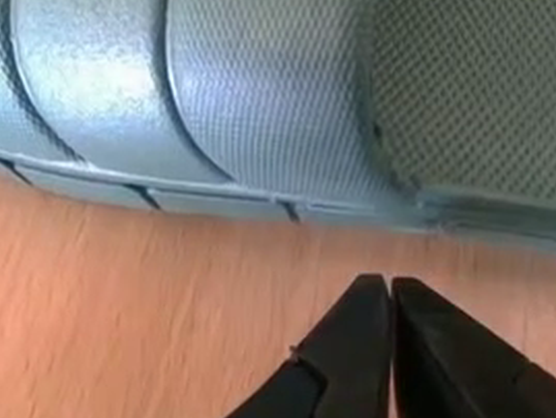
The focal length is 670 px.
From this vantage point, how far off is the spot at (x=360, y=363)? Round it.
Close to 0.07 m.

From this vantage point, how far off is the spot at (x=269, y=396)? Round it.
Close to 0.07 m.

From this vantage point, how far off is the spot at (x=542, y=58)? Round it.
Close to 0.11 m.

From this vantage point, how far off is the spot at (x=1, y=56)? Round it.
Close to 0.10 m.

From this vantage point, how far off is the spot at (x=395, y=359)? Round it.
Close to 0.09 m.

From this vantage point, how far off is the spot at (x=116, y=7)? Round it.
Close to 0.09 m.

